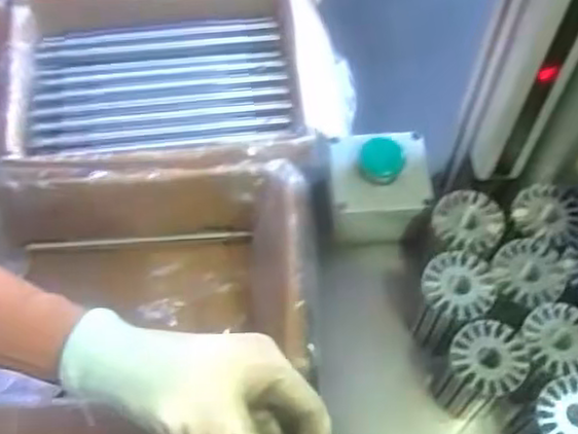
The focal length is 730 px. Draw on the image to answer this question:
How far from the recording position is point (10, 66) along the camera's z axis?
2.344ft

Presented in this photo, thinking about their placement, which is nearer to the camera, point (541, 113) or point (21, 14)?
point (541, 113)

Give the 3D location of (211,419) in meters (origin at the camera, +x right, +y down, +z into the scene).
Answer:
(-0.041, 0.107, 0.386)

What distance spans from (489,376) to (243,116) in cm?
34.2

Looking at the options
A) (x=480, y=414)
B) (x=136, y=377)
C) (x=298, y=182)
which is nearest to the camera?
(x=136, y=377)

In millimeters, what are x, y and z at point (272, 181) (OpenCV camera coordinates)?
(-15, -32, 648)

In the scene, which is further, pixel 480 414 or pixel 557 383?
pixel 480 414

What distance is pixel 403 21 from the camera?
1.746 meters

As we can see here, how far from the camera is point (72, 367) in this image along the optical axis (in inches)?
15.69

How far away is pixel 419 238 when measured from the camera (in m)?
0.632

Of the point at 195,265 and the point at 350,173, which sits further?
the point at 195,265

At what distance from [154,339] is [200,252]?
0.325 metres

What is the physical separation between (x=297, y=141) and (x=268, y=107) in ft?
0.190

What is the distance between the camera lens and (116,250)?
746mm

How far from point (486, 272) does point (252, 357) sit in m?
0.212

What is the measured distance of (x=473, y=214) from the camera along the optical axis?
55.4 cm

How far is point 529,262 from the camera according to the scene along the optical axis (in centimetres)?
53.6

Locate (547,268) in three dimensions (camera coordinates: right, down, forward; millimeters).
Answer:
(191, 38, 533)

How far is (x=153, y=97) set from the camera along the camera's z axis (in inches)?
28.10

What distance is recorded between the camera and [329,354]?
26.28 inches

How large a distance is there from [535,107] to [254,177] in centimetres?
25.3

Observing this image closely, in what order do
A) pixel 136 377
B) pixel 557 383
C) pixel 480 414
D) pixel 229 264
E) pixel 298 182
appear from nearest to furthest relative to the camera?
1. pixel 136 377
2. pixel 557 383
3. pixel 480 414
4. pixel 298 182
5. pixel 229 264

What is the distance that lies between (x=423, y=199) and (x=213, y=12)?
1.138ft
